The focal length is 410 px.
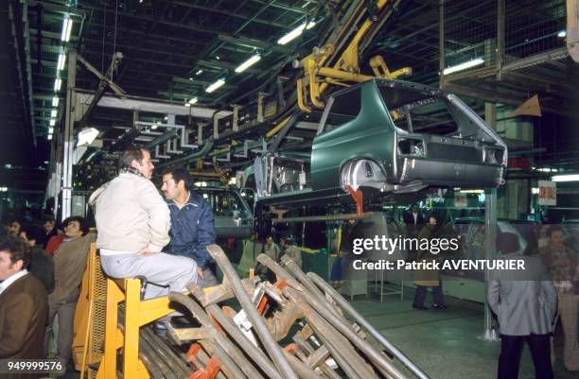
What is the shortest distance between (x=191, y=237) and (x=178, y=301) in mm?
1564

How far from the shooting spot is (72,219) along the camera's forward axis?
5.25m

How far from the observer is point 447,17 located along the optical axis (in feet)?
25.9

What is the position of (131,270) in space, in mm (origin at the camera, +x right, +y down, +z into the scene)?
(-1135, 586, 2926)

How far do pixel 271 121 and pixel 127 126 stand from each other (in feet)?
14.7

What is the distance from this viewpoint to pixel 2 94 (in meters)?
12.2

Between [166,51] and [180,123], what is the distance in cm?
269

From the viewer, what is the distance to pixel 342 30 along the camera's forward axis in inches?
234

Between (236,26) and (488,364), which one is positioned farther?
(236,26)

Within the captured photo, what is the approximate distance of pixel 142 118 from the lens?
473 inches

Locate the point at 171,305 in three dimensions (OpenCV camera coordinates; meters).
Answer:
(-0.80, 0.79, 2.74)

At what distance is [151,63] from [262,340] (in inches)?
501

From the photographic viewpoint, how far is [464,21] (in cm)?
847

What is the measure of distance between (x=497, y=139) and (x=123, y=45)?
10.5 m

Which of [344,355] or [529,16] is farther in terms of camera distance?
[529,16]

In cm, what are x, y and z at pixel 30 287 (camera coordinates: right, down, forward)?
(-195, 74, 305)

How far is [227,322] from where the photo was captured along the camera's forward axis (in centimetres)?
217

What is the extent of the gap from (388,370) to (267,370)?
2.13 feet

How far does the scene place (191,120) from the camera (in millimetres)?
9359

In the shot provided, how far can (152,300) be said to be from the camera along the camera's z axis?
2.75 metres

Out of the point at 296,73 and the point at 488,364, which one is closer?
the point at 488,364

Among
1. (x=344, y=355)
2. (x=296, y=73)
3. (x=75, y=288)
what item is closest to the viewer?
(x=344, y=355)

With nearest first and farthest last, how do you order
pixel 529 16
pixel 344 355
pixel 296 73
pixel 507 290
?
pixel 344 355, pixel 507 290, pixel 296 73, pixel 529 16
